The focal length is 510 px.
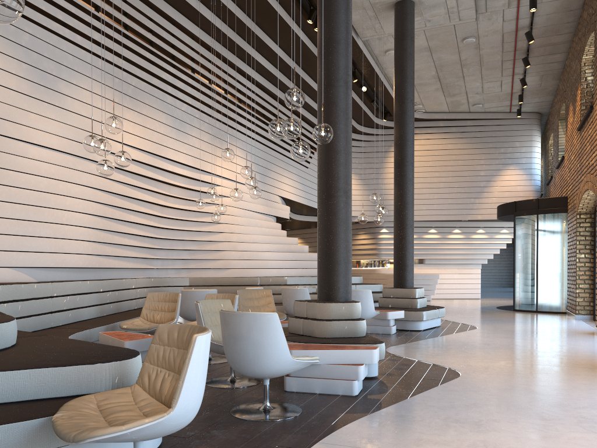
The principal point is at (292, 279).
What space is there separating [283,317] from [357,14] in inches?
253

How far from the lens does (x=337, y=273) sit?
5.43 metres

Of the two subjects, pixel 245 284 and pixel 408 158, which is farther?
pixel 245 284

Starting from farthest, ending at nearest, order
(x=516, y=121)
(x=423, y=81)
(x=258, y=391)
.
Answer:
(x=516, y=121) → (x=423, y=81) → (x=258, y=391)

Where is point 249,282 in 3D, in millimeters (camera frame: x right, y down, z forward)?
(-872, 49, 10495)

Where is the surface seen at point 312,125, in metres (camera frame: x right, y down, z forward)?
(0.57, -4.46, 14.88)

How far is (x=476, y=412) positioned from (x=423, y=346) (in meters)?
3.25

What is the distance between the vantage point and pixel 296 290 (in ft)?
27.6

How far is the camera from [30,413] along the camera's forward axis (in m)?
2.43

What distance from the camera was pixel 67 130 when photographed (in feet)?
21.2

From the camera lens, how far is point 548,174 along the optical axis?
16943 millimetres

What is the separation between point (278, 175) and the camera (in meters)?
12.6

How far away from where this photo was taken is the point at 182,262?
9989 millimetres

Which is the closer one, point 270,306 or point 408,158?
point 270,306

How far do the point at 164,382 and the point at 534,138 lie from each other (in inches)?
675

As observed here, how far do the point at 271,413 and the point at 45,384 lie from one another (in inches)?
63.2

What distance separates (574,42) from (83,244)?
35.9 ft

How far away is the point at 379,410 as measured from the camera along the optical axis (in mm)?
3841

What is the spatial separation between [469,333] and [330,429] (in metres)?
5.66

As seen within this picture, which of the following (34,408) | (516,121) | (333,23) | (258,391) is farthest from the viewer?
(516,121)

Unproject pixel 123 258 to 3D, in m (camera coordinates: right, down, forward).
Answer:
(-2.68, -0.33, 8.13)

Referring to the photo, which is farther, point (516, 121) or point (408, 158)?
point (516, 121)

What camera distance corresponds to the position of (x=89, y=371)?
2.74 meters
